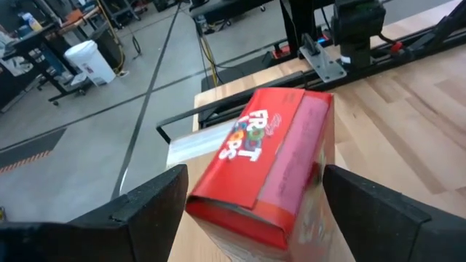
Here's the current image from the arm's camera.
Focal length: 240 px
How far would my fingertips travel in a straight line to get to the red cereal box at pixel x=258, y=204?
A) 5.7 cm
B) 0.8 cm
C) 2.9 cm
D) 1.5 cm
C) 2.9 cm

